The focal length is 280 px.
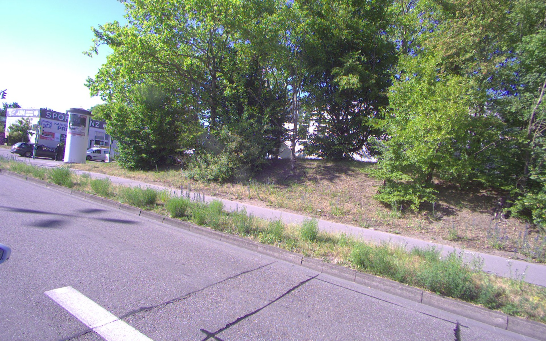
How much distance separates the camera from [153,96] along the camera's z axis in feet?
57.2

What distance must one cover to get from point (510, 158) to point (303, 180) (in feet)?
24.5

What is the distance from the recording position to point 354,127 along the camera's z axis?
13.9m

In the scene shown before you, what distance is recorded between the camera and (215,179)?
45.6ft

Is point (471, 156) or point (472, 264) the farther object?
point (471, 156)

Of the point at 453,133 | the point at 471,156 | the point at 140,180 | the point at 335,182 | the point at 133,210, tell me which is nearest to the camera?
the point at 133,210

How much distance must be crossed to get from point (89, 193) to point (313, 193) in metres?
8.35

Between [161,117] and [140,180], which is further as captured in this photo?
[161,117]

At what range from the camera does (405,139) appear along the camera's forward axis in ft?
31.4

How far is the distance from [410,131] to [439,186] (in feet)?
9.64

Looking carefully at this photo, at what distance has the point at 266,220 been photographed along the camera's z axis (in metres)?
7.59

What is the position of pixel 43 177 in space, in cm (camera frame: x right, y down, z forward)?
(-963, -4, 1173)

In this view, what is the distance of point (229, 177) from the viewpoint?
13816 mm

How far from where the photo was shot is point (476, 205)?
9563 mm

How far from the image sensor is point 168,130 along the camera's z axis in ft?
58.3

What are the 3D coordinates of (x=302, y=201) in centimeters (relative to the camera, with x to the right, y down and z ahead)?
(104, 84, 1039)

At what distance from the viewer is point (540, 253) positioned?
6.68 metres

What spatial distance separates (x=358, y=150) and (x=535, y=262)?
10.5m

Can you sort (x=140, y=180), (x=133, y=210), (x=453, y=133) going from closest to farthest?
(x=133, y=210) < (x=453, y=133) < (x=140, y=180)

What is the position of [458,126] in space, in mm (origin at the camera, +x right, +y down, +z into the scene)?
(5716, -1528, 8688)

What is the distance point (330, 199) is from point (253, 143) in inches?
217

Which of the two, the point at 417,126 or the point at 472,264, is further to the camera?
the point at 417,126

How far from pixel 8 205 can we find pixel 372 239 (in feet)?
29.5
